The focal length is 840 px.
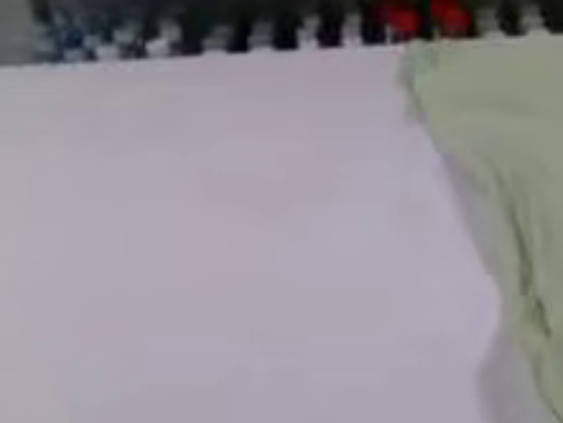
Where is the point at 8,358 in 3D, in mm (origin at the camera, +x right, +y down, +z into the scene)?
(-102, 57, 350)

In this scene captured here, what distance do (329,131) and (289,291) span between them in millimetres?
160

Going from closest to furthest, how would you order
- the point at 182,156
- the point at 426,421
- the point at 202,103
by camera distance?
the point at 426,421 < the point at 182,156 < the point at 202,103

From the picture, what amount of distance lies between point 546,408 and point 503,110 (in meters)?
0.255

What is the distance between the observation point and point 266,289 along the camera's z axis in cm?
36.4

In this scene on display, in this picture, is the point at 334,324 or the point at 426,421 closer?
the point at 426,421

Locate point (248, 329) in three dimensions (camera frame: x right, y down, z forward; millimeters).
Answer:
(-12, 47, 341)

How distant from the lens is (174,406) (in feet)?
1.009

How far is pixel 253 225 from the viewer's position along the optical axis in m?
0.414

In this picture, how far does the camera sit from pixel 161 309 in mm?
362

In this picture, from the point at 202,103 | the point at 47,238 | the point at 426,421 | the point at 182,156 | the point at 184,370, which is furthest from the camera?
the point at 202,103

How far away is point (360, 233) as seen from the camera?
0.394 meters

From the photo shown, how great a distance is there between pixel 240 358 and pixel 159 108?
0.263 metres

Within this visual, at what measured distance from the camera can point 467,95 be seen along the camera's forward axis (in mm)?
517

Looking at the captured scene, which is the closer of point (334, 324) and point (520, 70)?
point (334, 324)

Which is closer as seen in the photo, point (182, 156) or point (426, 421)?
point (426, 421)

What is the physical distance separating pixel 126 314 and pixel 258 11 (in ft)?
4.134

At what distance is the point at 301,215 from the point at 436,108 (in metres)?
0.139

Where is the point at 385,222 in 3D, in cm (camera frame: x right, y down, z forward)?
(5.0, 0.5, 40.0)

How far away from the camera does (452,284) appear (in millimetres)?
348

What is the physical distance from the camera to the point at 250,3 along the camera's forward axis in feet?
5.134

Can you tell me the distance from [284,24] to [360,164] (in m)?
1.085

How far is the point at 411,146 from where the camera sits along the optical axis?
1.534 feet
